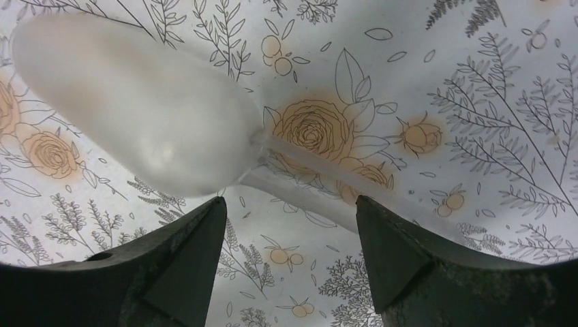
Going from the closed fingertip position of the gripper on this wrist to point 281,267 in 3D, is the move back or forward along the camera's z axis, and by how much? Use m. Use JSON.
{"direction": "forward", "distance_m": 0.035}

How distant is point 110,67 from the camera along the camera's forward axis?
14.2 cm

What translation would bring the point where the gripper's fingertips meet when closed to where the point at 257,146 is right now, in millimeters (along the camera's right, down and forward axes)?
(-17, -29, 6)

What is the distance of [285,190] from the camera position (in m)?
0.164

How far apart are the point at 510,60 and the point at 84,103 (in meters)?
0.209

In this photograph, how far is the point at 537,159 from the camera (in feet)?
0.507

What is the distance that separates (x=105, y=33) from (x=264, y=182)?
10.4 cm

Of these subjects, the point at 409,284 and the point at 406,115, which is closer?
the point at 409,284

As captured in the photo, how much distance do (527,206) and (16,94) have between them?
280 millimetres

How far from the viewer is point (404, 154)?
155 millimetres

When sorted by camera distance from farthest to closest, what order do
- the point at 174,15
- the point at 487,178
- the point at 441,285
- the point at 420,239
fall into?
the point at 487,178
the point at 174,15
the point at 420,239
the point at 441,285

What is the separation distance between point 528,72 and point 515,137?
32 mm

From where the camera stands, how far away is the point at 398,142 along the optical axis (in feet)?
0.501

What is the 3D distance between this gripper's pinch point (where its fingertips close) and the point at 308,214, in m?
0.024

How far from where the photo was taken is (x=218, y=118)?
0.147m

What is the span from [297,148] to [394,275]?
0.268 ft

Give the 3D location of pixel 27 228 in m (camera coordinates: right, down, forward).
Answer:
(-0.161, 0.038, 0.178)

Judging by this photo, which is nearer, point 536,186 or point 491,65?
point 491,65

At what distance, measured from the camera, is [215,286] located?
7.54 inches

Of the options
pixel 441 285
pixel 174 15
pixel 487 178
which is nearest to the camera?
pixel 441 285

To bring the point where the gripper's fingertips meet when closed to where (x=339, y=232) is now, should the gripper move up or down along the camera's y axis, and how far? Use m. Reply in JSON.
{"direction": "down", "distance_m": 0.021}

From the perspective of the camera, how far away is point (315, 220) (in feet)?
0.561

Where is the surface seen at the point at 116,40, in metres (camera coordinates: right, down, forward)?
(-0.082, -0.059, 0.137)

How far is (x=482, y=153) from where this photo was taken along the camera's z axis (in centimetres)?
15.4

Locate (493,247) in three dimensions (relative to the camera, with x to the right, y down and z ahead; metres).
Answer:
(0.121, 0.049, 0.176)

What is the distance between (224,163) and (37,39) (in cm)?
10.5
